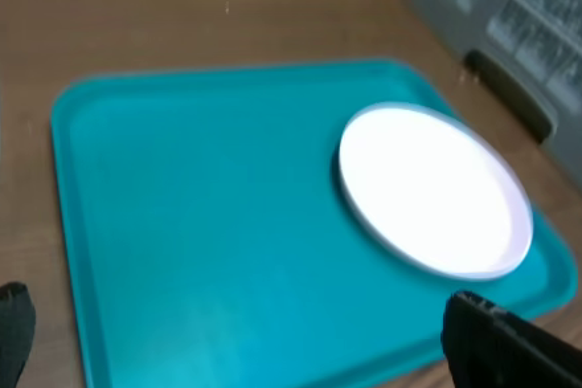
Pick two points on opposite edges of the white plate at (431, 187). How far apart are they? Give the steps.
Actual size ≈ 18.9 cm
Edges: (346, 128), (524, 256)
Size in the image = sqrt((524 - 346)^2 + (256 - 128)^2) = 219 px
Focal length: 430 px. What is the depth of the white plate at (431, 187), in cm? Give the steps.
Distance = focal length * actual size / size in the image = 430 * 18.9 / 219 = 37.1 cm
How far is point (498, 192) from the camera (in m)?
0.42
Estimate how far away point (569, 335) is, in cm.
35.0
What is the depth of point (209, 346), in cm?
28.1
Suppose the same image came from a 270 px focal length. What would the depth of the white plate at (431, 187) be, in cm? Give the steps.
Distance = focal length * actual size / size in the image = 270 * 18.9 / 219 = 23.3 cm
